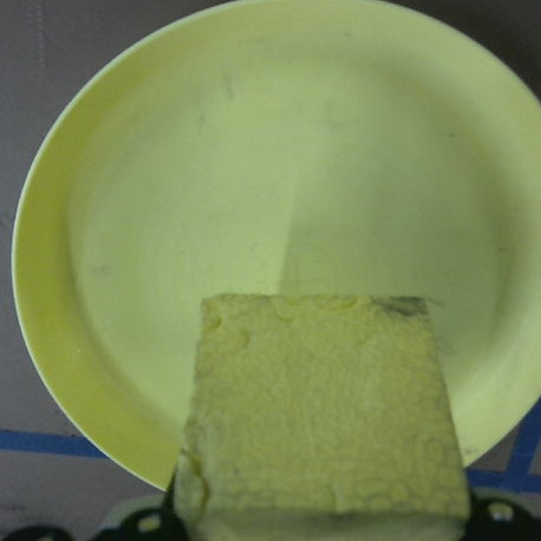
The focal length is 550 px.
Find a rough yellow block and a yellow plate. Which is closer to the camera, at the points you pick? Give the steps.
Rough yellow block: at (320, 411), depth ≈ 13.0 cm
Yellow plate: at (300, 174), depth ≈ 18.0 cm
Depths: 13.0 < 18.0
Closer to the camera: rough yellow block
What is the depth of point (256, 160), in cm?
17.8
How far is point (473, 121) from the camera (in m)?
0.169
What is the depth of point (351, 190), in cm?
18.2
